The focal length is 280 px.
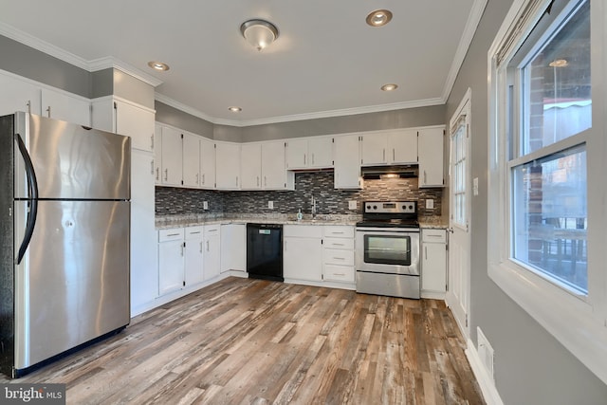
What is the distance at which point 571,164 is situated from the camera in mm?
976

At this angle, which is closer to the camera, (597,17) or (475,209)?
(597,17)

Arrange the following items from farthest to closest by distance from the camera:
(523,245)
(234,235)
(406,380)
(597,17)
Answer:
(234,235) → (406,380) → (523,245) → (597,17)

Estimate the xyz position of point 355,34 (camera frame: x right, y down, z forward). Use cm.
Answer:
(40, -131, 220)

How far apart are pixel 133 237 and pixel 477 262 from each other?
3003mm

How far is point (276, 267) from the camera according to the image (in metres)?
4.11

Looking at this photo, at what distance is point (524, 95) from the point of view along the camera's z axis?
1.40m

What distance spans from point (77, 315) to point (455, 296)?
3.28 meters

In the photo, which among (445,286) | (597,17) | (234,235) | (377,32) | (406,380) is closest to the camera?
(597,17)

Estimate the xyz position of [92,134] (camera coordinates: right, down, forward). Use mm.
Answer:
(-1674, -542, 2232)

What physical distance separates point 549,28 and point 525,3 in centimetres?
16

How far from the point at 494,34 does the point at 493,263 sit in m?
1.32

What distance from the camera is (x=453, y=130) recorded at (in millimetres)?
2883

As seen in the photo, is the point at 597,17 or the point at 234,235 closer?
the point at 597,17

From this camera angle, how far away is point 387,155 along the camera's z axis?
383 cm

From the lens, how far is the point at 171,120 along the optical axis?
3.69m

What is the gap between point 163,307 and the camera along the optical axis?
3.13 m

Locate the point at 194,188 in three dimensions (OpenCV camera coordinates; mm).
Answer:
(-1579, -207, 4090)

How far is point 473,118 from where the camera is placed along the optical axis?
2055 mm

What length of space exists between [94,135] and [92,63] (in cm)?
93

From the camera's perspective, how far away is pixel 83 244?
2191mm

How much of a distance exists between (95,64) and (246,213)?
285 cm

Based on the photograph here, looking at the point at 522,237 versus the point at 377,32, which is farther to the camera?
the point at 377,32
